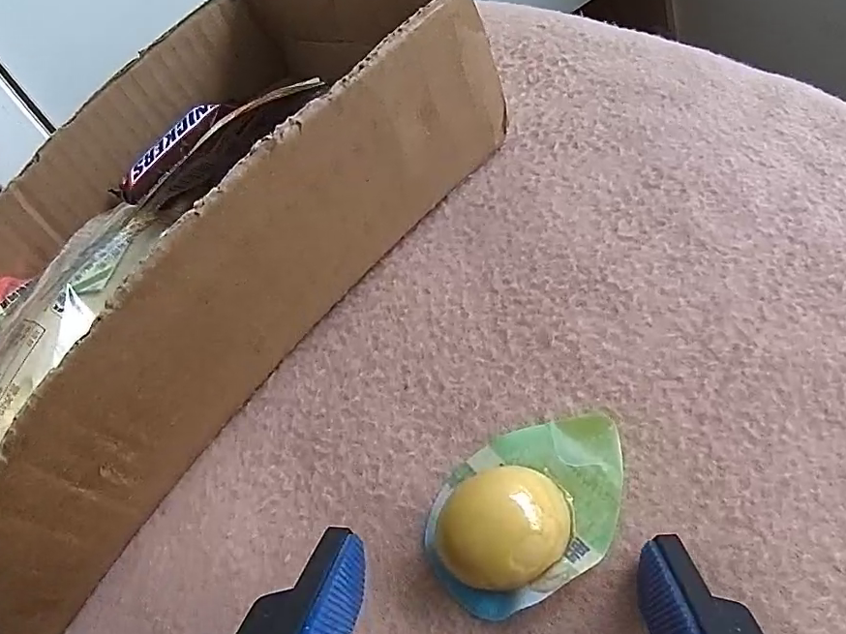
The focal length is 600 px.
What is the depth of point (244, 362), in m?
0.16
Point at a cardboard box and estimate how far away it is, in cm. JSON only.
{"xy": [253, 267], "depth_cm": 13.9}
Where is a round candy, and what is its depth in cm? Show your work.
Position in the image: (505, 521)
Endpoints: (454, 576), (551, 480)
Span in pixels = sqrt((551 - 454)^2 + (576 - 480)^2) = 136 px
Real span: about 2.8 cm
Distance = focal length * real span / span in pixels = 600 * 2.8 / 136 = 12.4 cm
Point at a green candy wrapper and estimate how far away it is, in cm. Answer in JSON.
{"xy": [576, 450], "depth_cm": 12.9}
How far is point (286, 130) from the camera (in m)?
0.12
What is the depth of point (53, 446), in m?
0.11
